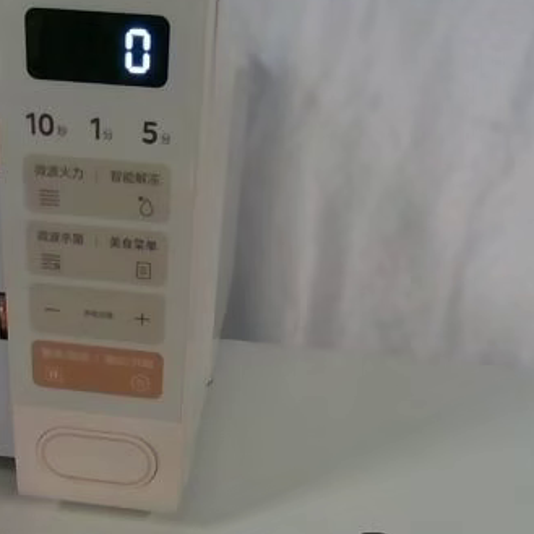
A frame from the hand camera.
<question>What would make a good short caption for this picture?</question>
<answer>Microwave control panel showing zero</answer>
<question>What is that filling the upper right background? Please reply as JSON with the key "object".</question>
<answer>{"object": "white curtain"}</answer>
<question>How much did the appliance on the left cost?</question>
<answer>Can't tell from the photo</answer>
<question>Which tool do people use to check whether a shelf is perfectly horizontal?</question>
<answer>A spirit level</answer>
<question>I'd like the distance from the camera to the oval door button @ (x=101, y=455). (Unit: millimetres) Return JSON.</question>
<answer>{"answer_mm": 299}</answer>
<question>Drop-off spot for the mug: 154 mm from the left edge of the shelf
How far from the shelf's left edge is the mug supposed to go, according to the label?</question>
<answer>The label says the mug goes 154 mm from the left edge of the shelf.</answer>
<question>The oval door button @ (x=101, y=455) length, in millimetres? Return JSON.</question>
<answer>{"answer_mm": 58}</answer>
